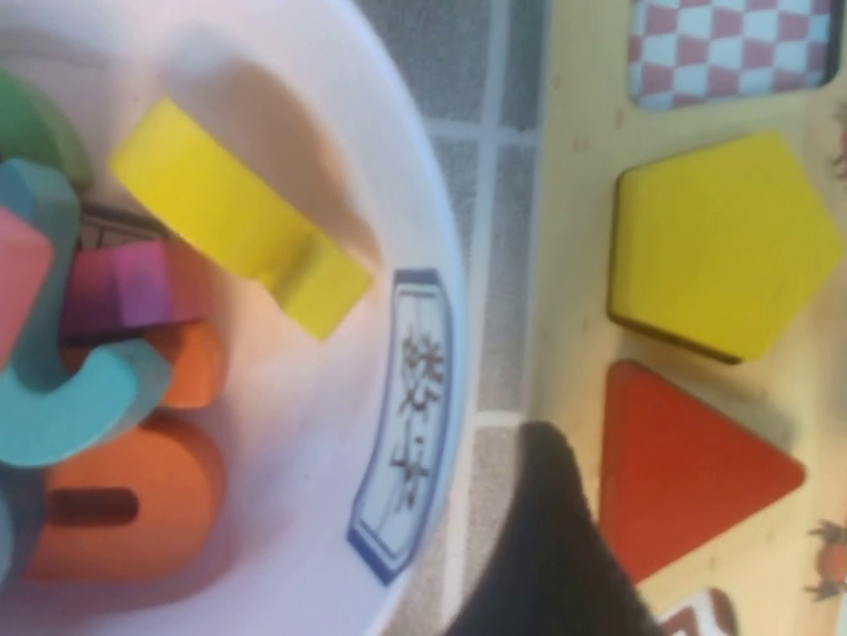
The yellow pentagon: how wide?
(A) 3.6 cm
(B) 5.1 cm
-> A
